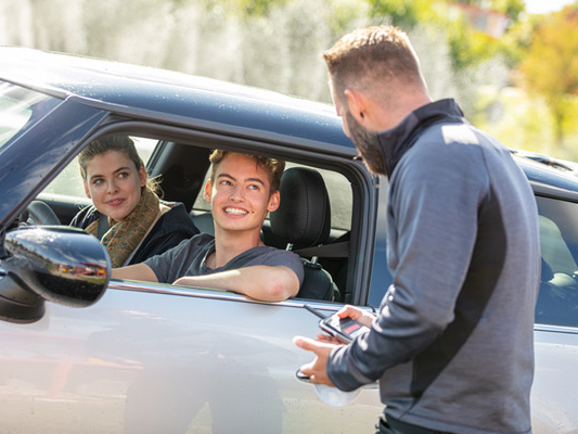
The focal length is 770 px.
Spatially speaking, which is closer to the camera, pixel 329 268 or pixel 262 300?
pixel 262 300

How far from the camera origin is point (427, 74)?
31066 millimetres

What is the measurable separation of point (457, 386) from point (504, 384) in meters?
0.11

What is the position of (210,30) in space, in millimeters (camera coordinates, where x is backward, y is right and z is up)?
(-25434, -2572, 6124)

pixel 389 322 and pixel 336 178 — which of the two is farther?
pixel 336 178

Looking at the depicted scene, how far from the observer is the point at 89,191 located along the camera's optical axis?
3180 mm

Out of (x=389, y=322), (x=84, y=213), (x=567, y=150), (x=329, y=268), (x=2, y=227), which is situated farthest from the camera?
(x=567, y=150)

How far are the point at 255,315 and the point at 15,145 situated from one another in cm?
81

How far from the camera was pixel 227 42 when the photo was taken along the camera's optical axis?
25633 millimetres

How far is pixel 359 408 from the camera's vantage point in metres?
2.27

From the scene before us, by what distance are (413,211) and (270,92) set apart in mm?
1423

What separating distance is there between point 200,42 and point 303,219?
23039mm

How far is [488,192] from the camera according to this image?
1625mm

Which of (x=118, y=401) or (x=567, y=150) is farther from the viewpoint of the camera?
(x=567, y=150)

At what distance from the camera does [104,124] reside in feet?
7.06

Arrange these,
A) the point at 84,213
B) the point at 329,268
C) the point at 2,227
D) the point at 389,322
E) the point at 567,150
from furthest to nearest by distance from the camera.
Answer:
the point at 567,150
the point at 84,213
the point at 329,268
the point at 2,227
the point at 389,322

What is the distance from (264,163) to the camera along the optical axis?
8.87 feet

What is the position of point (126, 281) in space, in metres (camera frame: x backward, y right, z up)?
(-2.15, -0.45, -0.18)

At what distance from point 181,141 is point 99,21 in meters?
21.8

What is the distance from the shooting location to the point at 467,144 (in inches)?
64.0

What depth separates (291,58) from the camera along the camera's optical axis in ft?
89.2

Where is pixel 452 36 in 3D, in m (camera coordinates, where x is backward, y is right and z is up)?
(-39.88, 8.39, 9.26)

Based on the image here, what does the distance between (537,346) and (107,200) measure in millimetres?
1734
